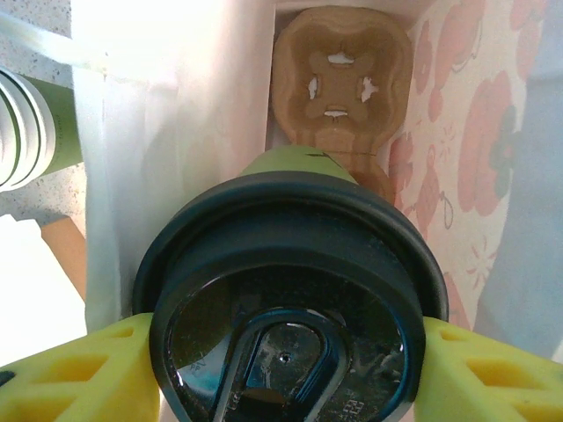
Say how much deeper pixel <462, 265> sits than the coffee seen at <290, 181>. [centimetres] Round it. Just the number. 7
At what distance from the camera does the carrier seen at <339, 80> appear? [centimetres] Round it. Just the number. 29
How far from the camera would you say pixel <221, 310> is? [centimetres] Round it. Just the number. 8
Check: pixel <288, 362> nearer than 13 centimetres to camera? Yes.
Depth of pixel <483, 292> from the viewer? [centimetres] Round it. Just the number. 13
